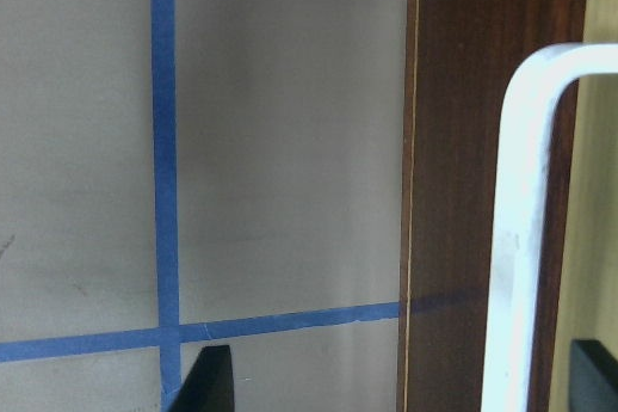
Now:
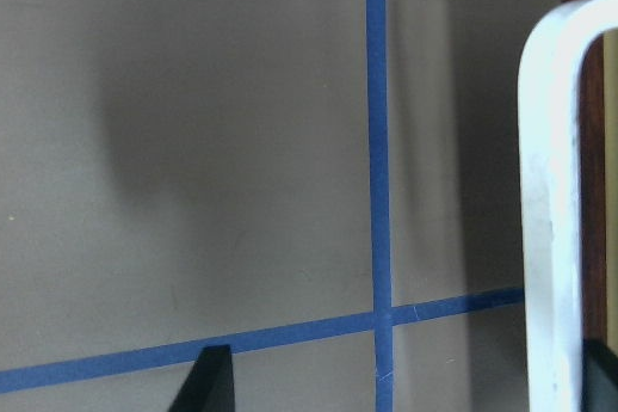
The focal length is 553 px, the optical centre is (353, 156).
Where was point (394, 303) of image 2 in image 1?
[182, 321]
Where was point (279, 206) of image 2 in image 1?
[50, 218]
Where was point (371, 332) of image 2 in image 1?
[156, 348]
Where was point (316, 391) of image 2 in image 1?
[93, 403]
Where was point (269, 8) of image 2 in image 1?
[36, 15]
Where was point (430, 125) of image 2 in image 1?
[225, 145]
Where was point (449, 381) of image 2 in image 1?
[243, 399]
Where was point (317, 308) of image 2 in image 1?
[94, 322]
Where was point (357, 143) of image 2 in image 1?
[140, 159]
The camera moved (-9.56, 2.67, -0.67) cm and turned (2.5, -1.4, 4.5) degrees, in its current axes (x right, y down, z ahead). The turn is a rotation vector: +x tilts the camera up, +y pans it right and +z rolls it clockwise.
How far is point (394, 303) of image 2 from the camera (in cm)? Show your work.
Same point in image 1: (182, 321)
Lens distortion: small
Corrected for the turn = (182, 321) rotated by (-2.5, 1.4, -4.5) degrees = (209, 359)
Disparity in x = 209 - 394 = -185 px
Pixels from centre = 209 - 353 = -144 px
Depth = (focal length * move right - pixels from centre * move ahead) / disparity = (553 * (-9.56) - (-144) * (-0.67)) / (-185) = (-5286.68 - 96.48) / (-185) = -5383.16 / (-185) = 29.1 cm
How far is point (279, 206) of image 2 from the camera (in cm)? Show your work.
Same point in image 1: (50, 218)
Lens distortion: small
Corrected for the turn = (50, 218) rotated by (-2.5, 1.4, -4.5) degrees = (72, 265)
Disparity in x = 72 - 279 = -207 px
Pixels from centre = 72 - 353 = -281 px
Depth = (focal length * move right - pixels from centre * move ahead) / disparity = (553 * (-9.56) - (-281) * (-0.67)) / (-207) = (-5286.68 - 188.27) / (-207) = -5474.95 / (-207) = 26.4 cm
